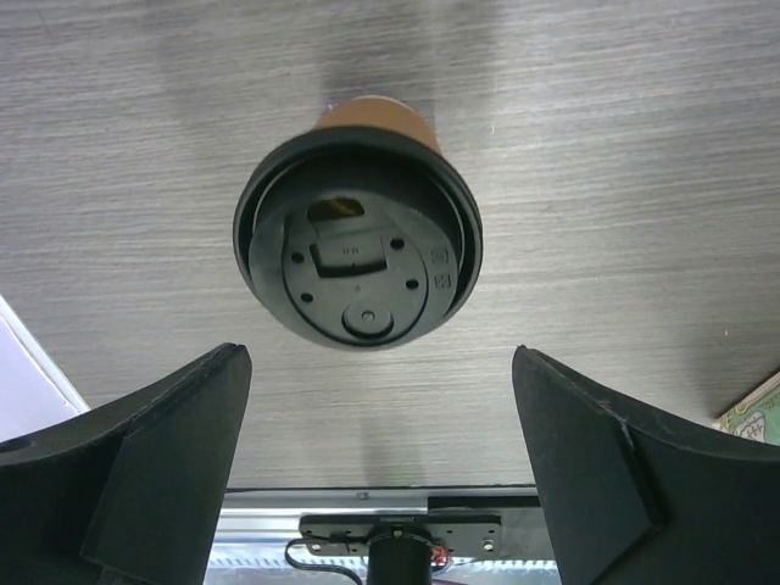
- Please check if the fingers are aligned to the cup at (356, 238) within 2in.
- Yep.
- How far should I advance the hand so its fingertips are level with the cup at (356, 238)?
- About 32mm, forward only.
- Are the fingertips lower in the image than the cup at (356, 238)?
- Yep.
